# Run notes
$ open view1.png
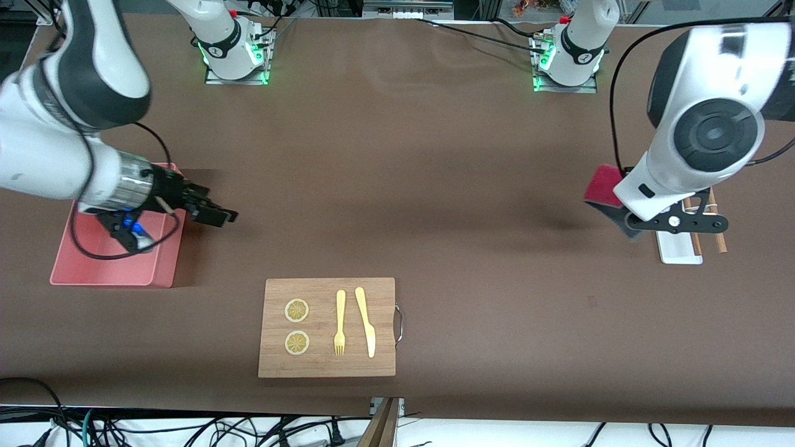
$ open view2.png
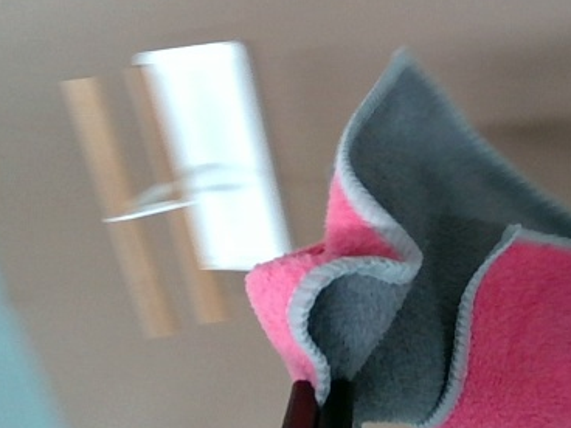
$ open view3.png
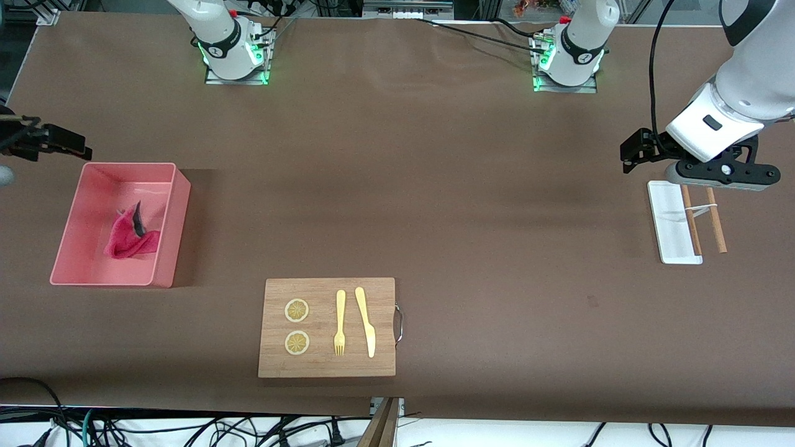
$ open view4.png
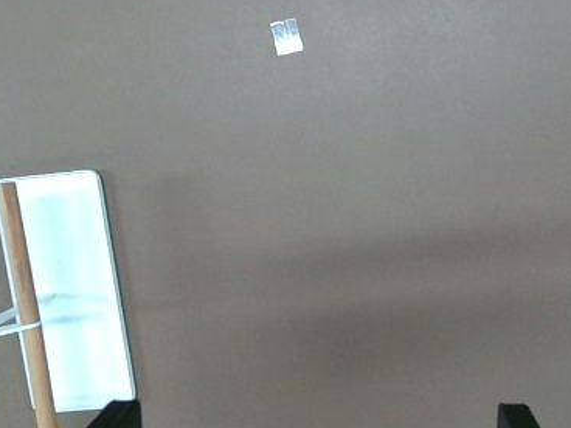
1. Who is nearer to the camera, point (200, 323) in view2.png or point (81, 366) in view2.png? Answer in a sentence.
Of point (81, 366) in view2.png and point (200, 323) in view2.png, the one nearer the lens is point (200, 323) in view2.png.
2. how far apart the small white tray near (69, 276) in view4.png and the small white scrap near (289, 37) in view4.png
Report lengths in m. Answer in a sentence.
A straight line from the small white tray near (69, 276) in view4.png to the small white scrap near (289, 37) in view4.png would be 0.319 metres long.
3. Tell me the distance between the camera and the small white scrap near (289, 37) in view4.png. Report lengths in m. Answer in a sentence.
The camera sees the small white scrap near (289, 37) in view4.png at a depth of 0.553 metres.
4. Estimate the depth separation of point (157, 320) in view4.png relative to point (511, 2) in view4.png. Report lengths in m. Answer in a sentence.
The additional distance from the camera to point (157, 320) in view4.png, beyond point (511, 2) in view4.png, is 0.108 metres.
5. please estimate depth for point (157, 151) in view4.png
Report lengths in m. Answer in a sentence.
Measured from the camera, point (157, 151) in view4.png is 0.593 metres away.
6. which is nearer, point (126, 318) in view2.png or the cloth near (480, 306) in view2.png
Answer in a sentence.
Of the two, point (126, 318) in view2.png and the cloth near (480, 306) in view2.png, the one nearest the camera is the cloth near (480, 306) in view2.png.
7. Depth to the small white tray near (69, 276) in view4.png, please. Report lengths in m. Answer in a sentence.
Seen from the camera, the small white tray near (69, 276) in view4.png lies at a depth of 0.625 metres.
